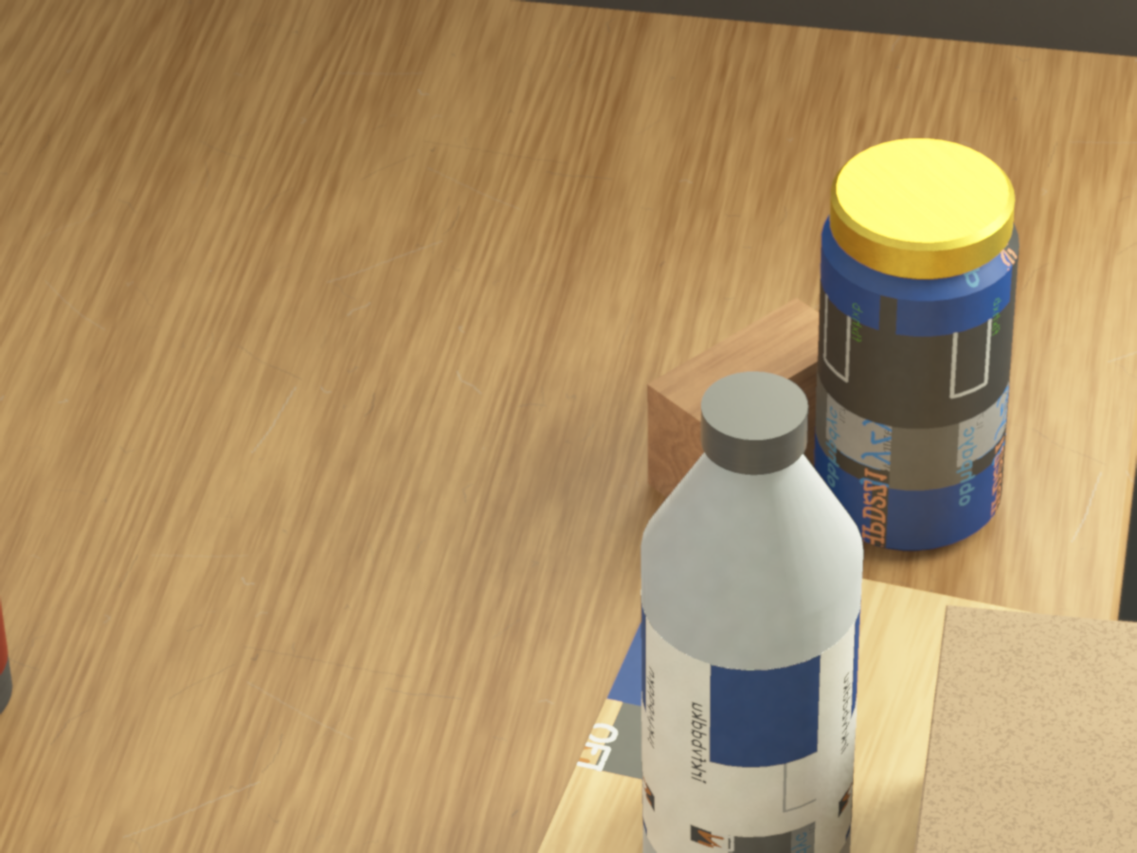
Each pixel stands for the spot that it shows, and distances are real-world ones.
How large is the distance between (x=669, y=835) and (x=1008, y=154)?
1.328 ft

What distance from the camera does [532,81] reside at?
62.13 inches

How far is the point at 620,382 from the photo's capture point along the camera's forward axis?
1.44m

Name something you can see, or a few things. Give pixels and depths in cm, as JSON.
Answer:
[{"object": "bottle", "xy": [749, 639], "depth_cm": 116.3}]

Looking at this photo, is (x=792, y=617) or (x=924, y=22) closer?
(x=792, y=617)

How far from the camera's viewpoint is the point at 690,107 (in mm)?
1564

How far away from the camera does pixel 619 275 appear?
1.49 m

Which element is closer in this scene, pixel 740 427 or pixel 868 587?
pixel 740 427

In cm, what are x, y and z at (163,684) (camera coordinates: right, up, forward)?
(-13.1, -8.4, 132.5)

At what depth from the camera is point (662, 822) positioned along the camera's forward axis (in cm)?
123.0

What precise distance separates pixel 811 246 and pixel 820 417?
0.15 metres

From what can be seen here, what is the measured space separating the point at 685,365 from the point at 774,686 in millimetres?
222

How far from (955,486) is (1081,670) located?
0.14m

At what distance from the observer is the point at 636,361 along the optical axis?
1447mm

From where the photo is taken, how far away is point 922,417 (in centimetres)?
132.3

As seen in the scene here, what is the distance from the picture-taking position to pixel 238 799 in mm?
1284

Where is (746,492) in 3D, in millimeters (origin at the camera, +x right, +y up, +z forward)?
(50, -19, 1151)

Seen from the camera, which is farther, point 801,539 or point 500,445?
point 500,445
